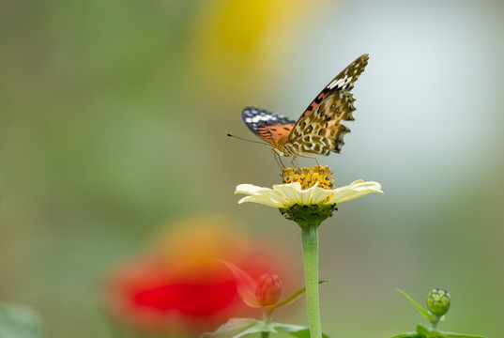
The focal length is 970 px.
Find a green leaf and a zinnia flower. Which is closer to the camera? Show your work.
Green leaf: at (291, 298), depth ≈ 32.3 cm
Zinnia flower: at (306, 189), depth ≈ 35.7 cm
Compare the depths: 32.3 < 35.7
Closer to the camera: green leaf
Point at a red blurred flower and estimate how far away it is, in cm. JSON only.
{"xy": [187, 278], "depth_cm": 40.7}
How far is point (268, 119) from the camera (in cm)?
45.6
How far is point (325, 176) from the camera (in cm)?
36.7
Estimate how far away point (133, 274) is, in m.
0.428
